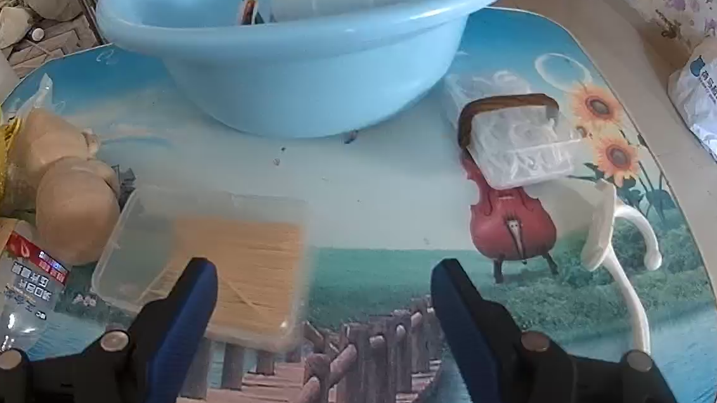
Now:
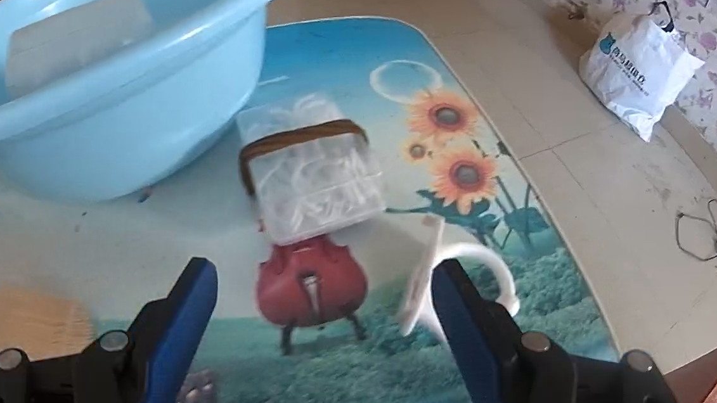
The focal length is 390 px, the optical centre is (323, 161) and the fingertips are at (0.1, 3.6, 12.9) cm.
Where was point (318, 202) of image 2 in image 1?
[529, 156]
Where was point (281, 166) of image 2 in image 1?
[494, 125]
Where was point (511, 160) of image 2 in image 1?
[648, 151]
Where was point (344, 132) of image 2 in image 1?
[545, 103]
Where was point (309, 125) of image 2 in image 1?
[516, 93]
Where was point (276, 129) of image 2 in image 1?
[490, 93]
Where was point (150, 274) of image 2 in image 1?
[366, 208]
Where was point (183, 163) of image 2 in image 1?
[397, 112]
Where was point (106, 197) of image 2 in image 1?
[313, 134]
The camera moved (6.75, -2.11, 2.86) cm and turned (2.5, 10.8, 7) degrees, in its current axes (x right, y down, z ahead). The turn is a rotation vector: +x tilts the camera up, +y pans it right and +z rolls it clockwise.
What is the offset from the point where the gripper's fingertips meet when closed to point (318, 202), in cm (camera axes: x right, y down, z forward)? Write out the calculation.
In image 1: (529, 156)
Lens distortion: too large to triangulate
Depth ≈ 15.4 cm
Right of the camera = (x − centre x) × depth ÷ focal length = (318 − 323) × 15.4 ÷ 390 = -0.2 cm
Down from the camera = (y − centre y) × depth ÷ focal length = (202 − 161) × 15.4 ÷ 390 = 1.6 cm
Offset = (right, down, depth) − fingertips = (-0.2, 1.6, 15.4) − (0.1, 3.6, 12.9) = (-0.3, -2.0, 2.5) cm
Would closing now pinch that exact spot? no
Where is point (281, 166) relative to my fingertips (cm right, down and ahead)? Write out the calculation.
In image 1: (494, 125)
Lens distortion: too large to triangulate
Depth ≈ 16.1 cm
Right of the camera = (x − centre x) × depth ÷ focal length = (281 − 323) × 16.1 ÷ 390 = -1.7 cm
Down from the camera = (y − centre y) × depth ÷ focal length = (166 − 161) × 16.1 ÷ 390 = 0.2 cm
Offset = (right, down, depth) − fingertips = (-1.7, 0.2, 16.1) − (0.1, 3.6, 12.9) = (-1.8, -3.4, 3.2) cm
Would closing now pinch that exact spot? no
